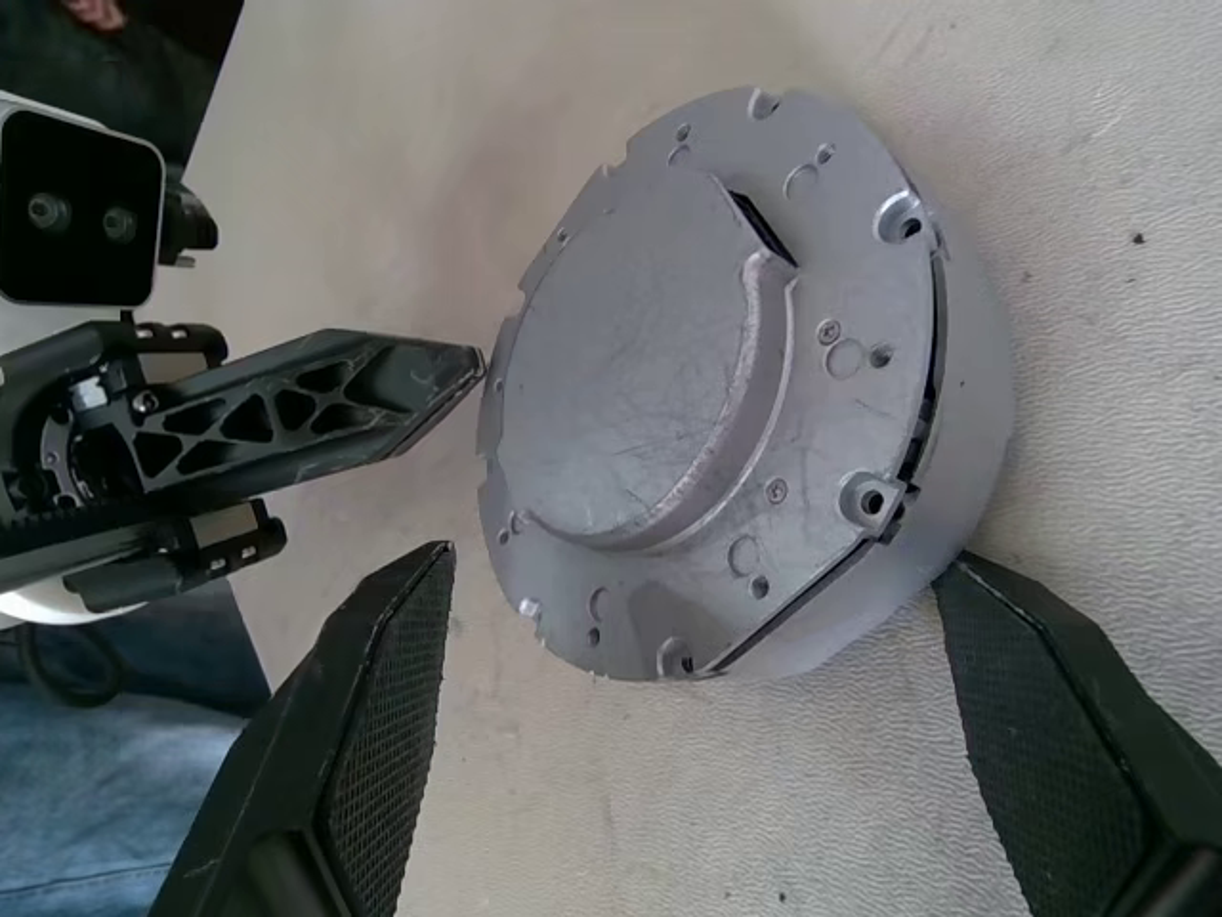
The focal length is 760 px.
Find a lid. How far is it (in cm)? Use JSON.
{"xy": [718, 365], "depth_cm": 9.5}
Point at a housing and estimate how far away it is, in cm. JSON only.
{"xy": [965, 490], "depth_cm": 9.0}
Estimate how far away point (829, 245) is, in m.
0.095
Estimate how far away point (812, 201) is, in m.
0.100
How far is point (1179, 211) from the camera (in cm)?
9.7
